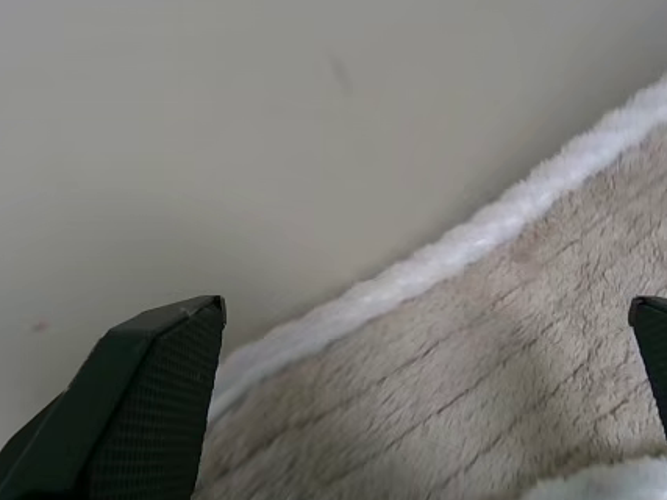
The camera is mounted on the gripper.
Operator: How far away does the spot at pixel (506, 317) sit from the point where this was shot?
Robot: 5.7 in.
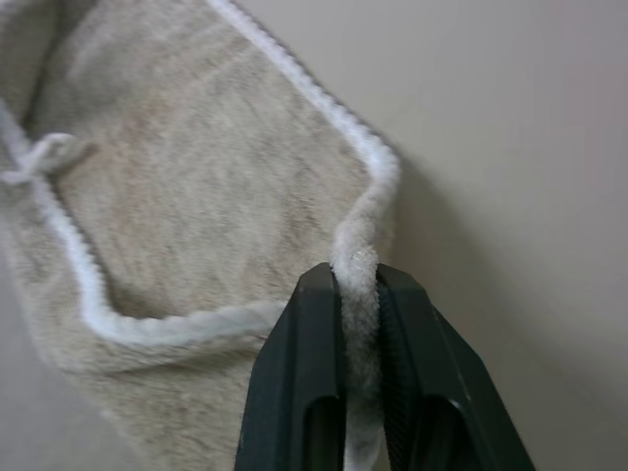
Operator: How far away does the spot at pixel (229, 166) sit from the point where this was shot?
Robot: 7.2 in.
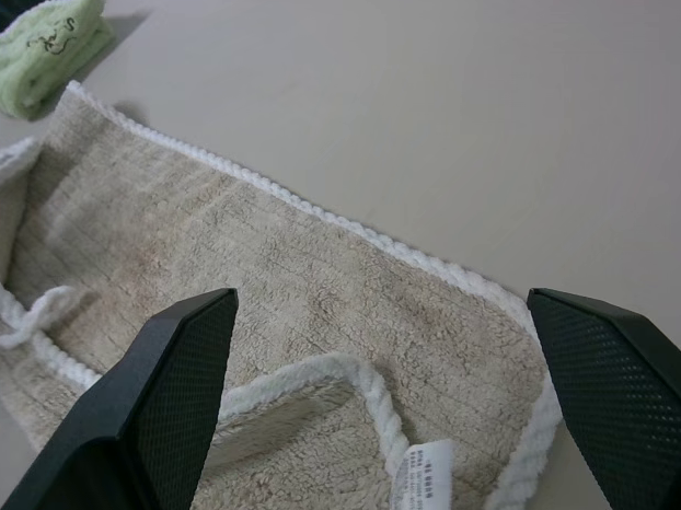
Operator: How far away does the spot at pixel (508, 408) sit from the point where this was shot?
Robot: 6.3 in.
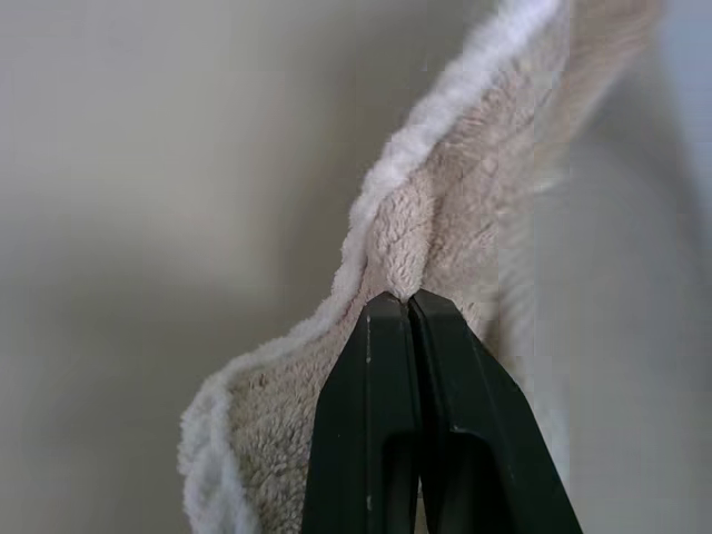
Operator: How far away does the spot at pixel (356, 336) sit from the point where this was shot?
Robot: 3.0 in.
